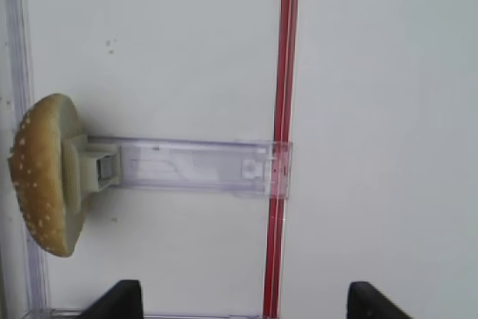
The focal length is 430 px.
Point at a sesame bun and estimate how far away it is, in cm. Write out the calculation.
Position in the image: (52, 122)
Opposite edges: (44, 97), (48, 251)
Size in pixels = sqrt((48 - 44)^2 + (251 - 97)^2) = 154 px
Real size: about 7.7 cm
Distance from the camera = focal length * real size / size in pixels = 430 * 7.7 / 154 = 21.5 cm
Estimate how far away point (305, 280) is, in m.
0.304
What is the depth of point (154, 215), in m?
0.290
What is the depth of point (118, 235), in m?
0.293
